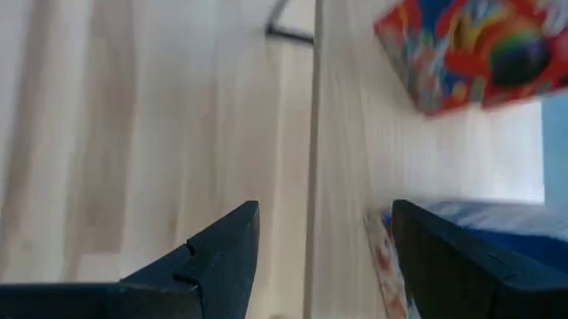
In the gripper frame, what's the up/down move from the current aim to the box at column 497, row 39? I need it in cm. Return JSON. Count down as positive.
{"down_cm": -5.3}
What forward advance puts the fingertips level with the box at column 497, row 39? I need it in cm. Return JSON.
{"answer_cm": 6.9}
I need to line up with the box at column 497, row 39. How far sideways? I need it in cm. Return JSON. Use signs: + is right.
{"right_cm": 8.4}
